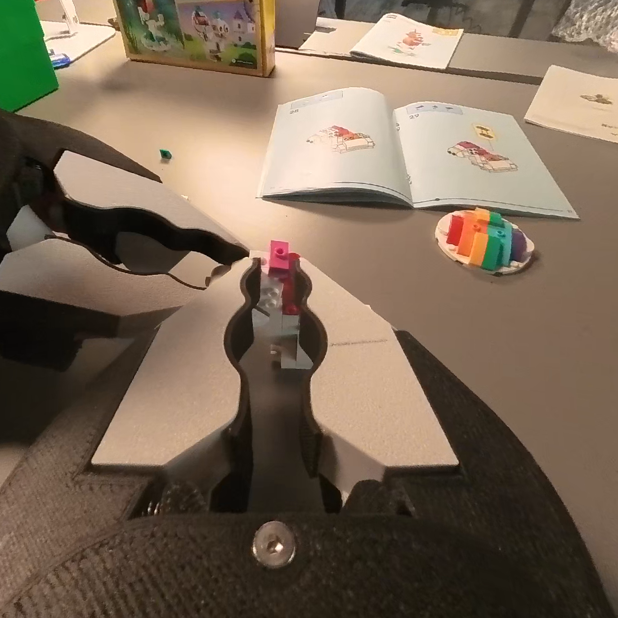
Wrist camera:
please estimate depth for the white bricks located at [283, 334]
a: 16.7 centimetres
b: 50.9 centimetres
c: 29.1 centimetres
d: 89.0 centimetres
a
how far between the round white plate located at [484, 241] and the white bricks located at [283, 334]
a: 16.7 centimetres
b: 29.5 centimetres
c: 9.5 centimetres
a
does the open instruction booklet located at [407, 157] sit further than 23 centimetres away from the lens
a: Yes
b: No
a
